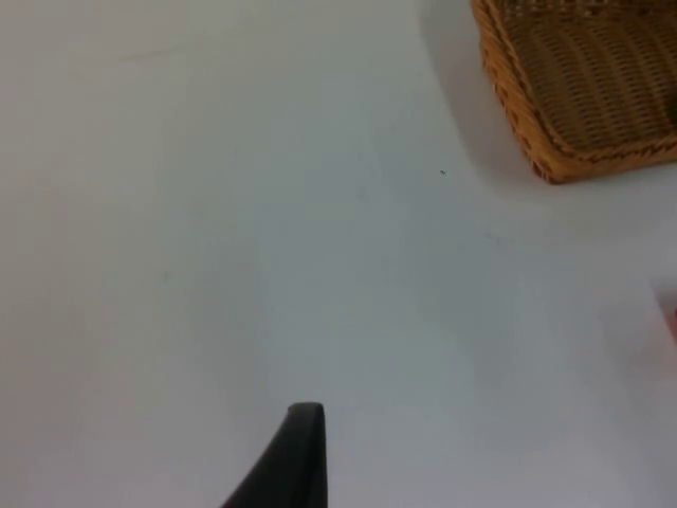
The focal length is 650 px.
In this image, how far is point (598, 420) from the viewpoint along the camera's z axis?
41.9 cm

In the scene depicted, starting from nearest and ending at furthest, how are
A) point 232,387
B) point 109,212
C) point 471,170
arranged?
point 232,387
point 109,212
point 471,170

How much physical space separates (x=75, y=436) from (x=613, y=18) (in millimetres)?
512

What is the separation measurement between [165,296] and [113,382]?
2.45 inches

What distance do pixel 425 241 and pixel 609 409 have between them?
162 mm

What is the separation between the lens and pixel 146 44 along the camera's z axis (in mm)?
507

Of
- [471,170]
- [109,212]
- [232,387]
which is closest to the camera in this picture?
[232,387]

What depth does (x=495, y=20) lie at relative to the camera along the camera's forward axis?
18.15 inches

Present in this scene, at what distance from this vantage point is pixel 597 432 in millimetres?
415

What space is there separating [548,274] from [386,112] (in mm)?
172

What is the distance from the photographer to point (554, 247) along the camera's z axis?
46.7 cm

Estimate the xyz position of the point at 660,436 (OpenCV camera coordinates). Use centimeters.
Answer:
(20.3, 10.9, 41.8)

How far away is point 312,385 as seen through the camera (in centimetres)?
41.0

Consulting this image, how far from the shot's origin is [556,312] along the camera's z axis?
44.6cm

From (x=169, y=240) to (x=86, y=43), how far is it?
0.182 m

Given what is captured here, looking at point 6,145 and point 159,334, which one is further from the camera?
point 6,145

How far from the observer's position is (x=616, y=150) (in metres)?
0.422

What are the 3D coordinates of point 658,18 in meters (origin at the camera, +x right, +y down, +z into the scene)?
(0.264, -0.207, 0.547)

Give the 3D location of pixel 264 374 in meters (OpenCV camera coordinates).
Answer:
(-0.049, 0.068, 0.410)

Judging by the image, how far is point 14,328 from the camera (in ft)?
1.336

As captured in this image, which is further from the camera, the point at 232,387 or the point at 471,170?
the point at 471,170

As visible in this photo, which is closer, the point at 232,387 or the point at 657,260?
the point at 232,387

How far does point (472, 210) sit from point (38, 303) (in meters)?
0.300
